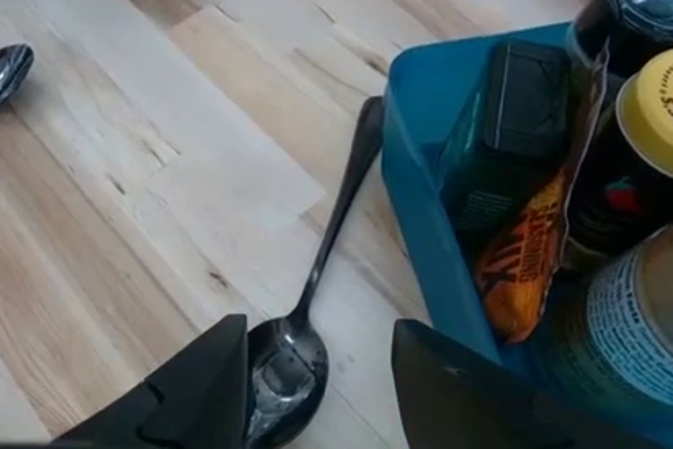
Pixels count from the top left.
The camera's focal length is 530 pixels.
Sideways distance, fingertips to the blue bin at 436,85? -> Right by 66 mm.
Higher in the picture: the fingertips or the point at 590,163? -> The point at 590,163.
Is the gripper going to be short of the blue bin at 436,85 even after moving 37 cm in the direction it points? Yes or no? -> No.
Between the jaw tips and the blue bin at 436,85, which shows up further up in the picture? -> The blue bin at 436,85.
